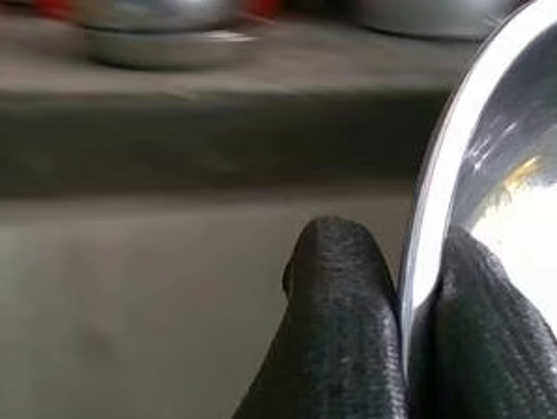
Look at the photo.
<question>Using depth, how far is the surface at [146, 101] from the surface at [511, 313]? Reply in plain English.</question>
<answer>They're about 18.9 inches apart.</answer>
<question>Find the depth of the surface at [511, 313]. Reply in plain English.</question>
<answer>Roughly 2.9 inches from the viewpoint.</answer>
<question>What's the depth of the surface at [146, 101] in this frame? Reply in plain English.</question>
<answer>It's about 20.9 inches away.</answer>
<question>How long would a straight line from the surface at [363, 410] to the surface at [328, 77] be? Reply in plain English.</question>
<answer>My estimate is 21.6 inches.</answer>
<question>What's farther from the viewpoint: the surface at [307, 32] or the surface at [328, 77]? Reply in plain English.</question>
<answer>The surface at [307, 32], it's more distant.</answer>
